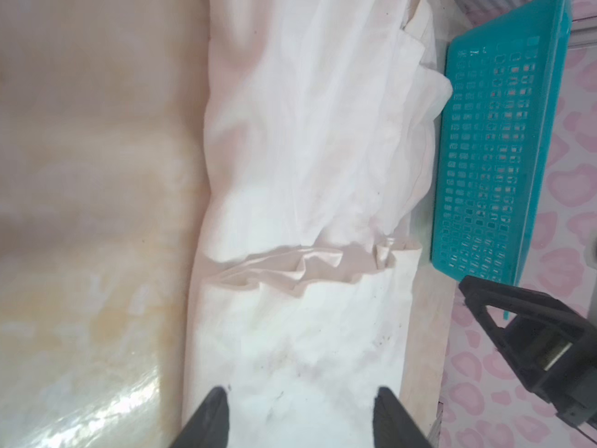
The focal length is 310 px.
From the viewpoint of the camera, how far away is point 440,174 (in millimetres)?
401

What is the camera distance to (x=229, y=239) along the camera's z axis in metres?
0.144

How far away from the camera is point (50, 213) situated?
0.331 feet

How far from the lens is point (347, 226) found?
23.2 cm

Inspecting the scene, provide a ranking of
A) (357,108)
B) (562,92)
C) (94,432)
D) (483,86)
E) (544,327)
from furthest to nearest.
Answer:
1. (562,92)
2. (483,86)
3. (544,327)
4. (357,108)
5. (94,432)

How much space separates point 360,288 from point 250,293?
10.2 cm

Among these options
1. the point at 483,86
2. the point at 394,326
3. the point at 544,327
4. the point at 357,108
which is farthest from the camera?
the point at 483,86

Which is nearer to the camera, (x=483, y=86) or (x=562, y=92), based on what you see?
(x=483, y=86)

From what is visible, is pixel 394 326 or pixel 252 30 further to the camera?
pixel 394 326

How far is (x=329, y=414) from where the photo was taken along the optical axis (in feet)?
0.768

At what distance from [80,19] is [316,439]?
0.261 m

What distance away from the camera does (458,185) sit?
1.263 ft

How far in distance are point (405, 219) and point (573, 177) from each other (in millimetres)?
419

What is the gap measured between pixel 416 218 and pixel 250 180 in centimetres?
28.3

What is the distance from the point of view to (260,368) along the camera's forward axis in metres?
0.169

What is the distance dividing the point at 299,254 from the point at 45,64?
0.133m

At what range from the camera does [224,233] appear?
141mm

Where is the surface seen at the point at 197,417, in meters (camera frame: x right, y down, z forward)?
(-0.026, 0.046, 0.078)

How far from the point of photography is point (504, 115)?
0.328 meters

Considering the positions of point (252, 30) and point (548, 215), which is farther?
point (548, 215)

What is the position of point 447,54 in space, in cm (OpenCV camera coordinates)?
(17.6, -18.6, 36.4)

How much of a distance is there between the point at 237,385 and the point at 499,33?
0.386 metres

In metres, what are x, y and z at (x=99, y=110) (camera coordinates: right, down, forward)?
(-0.068, -0.036, 0.107)
